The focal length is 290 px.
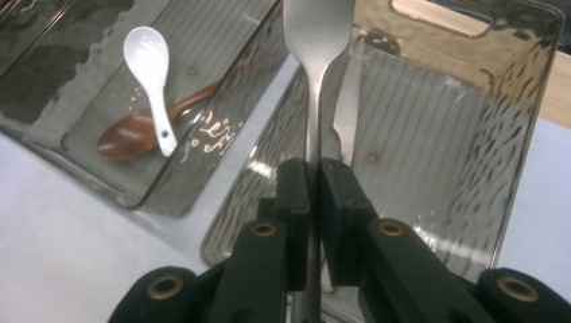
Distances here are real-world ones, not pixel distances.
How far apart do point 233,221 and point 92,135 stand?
18.6 cm

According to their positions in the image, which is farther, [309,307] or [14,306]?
[14,306]

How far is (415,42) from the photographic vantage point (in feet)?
0.913

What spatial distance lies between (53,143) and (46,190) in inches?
1.82

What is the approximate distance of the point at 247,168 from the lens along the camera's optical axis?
187 millimetres

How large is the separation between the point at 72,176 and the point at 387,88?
1.006 feet

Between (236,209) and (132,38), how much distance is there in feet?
0.677

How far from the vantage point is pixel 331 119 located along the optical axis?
27.1 cm

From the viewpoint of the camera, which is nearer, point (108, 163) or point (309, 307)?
point (309, 307)

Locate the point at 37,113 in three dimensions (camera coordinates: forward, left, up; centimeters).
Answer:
(26.6, 22.7, 4.4)

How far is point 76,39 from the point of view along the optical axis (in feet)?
0.811

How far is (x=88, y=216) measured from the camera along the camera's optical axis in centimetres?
26.0

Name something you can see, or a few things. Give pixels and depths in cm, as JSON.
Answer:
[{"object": "rt bin", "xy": [431, 135], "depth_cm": 26.0}]

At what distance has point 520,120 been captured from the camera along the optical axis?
0.197 meters

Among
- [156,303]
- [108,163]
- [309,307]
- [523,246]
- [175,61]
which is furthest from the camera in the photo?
[175,61]

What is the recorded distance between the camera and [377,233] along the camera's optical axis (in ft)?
0.221

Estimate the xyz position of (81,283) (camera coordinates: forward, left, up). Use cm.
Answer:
(24.5, 17.2, -10.3)

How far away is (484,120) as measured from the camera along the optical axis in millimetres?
254
